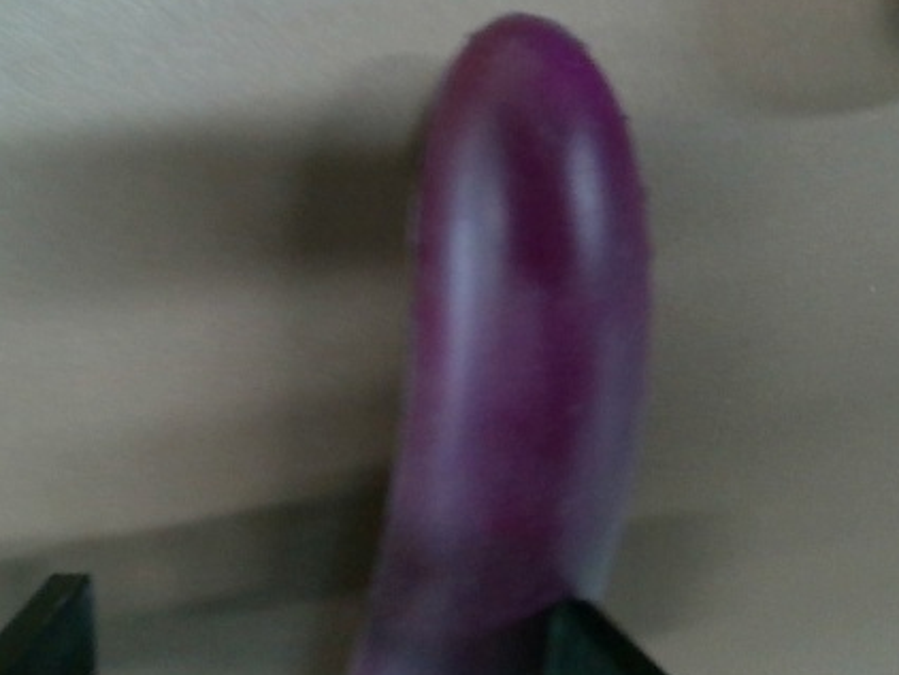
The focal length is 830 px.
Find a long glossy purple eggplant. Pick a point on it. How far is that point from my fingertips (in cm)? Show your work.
Where the fingertips would meet: at (327, 598), depth ~ 16.4 cm
Long glossy purple eggplant: at (512, 473), depth ~ 12.5 cm
Forward = object depth - fingertip depth = 12.5 - 16.4 = -3.9 cm
Right of the fingertips ~ 3.0 cm
Down from the fingertips ~ -3.4 cm
Total distance = sqrt(forward**2 + right**2 + down**2) = sqrt((-3.9)**2 + 3.0**2 + (-3.4)**2) = 6.0 cm
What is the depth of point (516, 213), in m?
0.119
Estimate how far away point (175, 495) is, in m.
0.158
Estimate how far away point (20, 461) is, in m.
0.150
